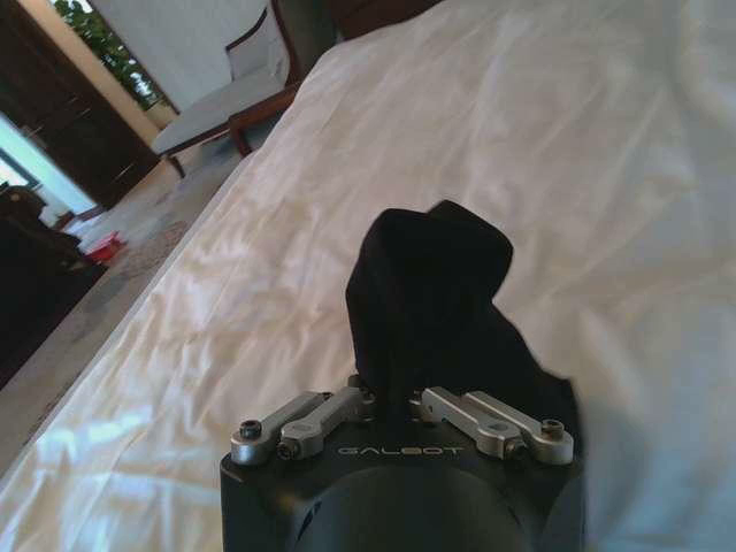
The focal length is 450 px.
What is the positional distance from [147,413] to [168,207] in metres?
3.303

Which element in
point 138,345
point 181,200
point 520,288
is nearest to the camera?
point 520,288

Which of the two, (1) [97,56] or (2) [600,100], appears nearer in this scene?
(2) [600,100]

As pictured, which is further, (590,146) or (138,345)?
(138,345)

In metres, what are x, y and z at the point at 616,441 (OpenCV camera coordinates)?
(0.179, 0.114, 0.314)

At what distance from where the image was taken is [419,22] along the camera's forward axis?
1.257 meters

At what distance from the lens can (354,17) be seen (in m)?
2.845

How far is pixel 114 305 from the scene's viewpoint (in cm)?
273.3

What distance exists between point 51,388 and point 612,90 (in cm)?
283.1

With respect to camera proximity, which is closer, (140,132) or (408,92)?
(408,92)

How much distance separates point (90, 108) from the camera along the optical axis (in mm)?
4466

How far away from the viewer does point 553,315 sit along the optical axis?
403mm

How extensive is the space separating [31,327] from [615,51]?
3.496 metres

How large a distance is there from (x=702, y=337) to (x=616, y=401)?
79 millimetres

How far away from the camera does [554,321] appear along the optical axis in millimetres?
397

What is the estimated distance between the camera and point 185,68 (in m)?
4.010

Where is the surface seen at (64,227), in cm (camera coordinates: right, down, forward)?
(-311.5, -54.9, 465.9)

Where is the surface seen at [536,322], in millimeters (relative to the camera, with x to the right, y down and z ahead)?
(157, 39, 407)

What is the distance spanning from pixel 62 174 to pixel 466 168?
4.726m

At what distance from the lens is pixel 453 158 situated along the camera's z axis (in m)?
0.677

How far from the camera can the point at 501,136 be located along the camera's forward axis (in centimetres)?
65.0

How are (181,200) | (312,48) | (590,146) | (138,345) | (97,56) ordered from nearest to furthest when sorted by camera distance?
(590,146) < (138,345) < (312,48) < (181,200) < (97,56)

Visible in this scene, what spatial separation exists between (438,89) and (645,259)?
595 millimetres
